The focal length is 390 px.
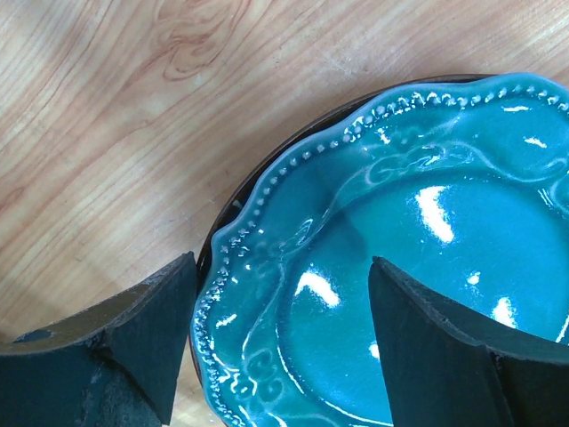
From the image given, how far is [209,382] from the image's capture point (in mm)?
155

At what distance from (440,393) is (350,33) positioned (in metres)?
0.129

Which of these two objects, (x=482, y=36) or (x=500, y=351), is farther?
(x=482, y=36)

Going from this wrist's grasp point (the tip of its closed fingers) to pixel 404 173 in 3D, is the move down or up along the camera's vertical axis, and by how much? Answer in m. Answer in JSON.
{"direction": "up", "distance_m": 0.034}

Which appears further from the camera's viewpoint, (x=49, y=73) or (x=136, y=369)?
(x=49, y=73)

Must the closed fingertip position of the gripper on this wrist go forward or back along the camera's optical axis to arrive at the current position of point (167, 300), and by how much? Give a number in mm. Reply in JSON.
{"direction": "back", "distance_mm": 42}

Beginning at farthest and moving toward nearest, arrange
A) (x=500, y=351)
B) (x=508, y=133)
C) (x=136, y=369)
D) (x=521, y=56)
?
(x=521, y=56) → (x=508, y=133) → (x=136, y=369) → (x=500, y=351)

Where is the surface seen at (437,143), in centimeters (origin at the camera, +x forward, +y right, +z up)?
(13.6, 5.4, 2.5)

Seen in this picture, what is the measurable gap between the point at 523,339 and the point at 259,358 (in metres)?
0.113

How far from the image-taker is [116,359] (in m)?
0.074

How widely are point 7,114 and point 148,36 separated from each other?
0.218ft

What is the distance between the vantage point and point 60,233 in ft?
0.568

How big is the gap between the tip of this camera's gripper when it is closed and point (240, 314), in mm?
27

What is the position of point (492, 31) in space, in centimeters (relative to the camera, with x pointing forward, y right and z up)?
(15.2, 8.3, 7.3)

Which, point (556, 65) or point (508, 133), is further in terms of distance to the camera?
point (556, 65)

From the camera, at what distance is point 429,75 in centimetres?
15.7

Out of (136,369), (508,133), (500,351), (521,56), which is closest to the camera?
(500,351)

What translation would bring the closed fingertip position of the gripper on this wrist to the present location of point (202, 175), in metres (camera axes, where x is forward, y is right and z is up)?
(0.018, -0.035, 0.035)

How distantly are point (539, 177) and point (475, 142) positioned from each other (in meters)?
0.032

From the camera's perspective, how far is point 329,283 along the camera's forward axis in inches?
6.38

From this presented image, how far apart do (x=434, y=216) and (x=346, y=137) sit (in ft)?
0.175

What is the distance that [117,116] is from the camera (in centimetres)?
15.7

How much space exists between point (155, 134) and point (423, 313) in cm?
12.5

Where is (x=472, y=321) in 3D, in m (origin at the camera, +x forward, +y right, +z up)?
(0.085, 0.042, -0.024)

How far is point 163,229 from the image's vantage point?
17.5cm

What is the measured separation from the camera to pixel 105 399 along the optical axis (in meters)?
0.070

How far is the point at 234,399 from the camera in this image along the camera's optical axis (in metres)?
0.162
